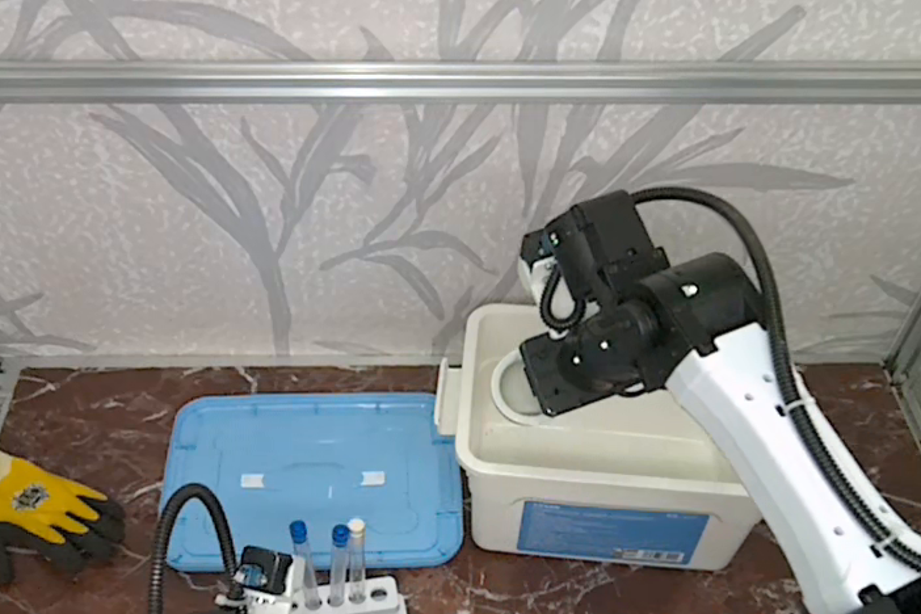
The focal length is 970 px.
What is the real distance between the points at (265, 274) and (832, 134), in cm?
66.7
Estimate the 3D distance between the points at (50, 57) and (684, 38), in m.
0.637
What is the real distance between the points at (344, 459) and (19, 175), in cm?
48.4
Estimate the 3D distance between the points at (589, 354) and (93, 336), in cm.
77.4
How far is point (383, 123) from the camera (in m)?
1.040
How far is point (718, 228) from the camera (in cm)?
115.1
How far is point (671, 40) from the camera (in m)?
0.967
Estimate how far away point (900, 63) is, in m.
0.984
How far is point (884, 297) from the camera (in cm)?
122.4
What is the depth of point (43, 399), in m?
1.223
